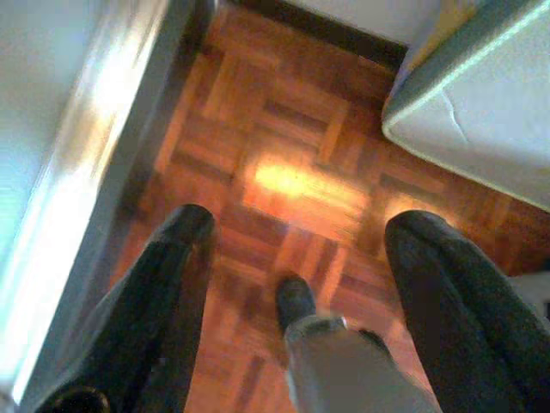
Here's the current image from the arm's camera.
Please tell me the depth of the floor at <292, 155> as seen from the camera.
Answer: The floor at <292, 155> sits about 66.5 centimetres away.
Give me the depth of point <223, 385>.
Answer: I'd estimate 65.0 centimetres.
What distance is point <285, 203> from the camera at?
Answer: 66.3 centimetres or so.
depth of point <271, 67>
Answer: 66.6 centimetres.
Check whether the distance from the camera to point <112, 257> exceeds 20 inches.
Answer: yes
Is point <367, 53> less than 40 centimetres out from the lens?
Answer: no
